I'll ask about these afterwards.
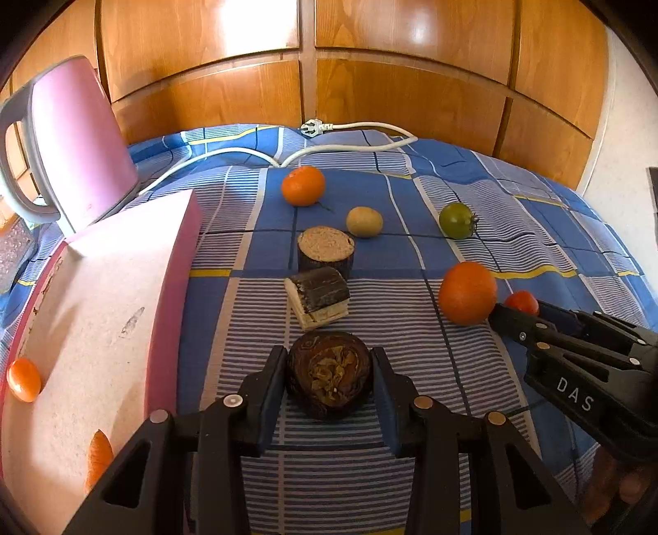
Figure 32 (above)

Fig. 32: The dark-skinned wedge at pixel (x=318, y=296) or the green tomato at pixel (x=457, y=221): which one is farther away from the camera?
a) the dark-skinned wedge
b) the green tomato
b) the green tomato

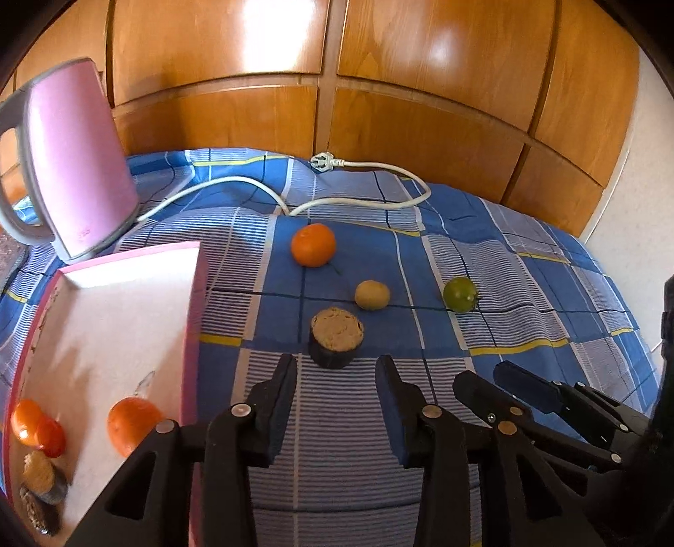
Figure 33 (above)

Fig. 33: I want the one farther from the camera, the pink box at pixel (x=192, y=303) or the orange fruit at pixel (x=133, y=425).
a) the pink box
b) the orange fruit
a) the pink box

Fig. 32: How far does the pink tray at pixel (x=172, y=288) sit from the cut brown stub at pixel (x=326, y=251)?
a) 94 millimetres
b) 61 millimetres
a) 94 millimetres

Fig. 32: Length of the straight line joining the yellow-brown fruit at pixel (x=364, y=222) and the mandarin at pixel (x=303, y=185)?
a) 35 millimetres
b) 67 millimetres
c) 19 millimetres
b) 67 millimetres

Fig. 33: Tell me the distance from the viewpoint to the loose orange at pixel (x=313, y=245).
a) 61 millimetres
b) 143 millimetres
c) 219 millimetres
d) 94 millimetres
c) 219 millimetres

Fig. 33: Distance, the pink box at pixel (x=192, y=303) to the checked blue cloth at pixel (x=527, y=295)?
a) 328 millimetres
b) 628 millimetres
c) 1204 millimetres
a) 328 millimetres

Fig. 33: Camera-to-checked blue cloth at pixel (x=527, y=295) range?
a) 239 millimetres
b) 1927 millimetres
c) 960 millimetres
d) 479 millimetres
a) 239 millimetres

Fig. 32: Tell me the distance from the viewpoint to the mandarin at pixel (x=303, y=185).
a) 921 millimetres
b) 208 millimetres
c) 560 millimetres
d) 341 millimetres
b) 208 millimetres

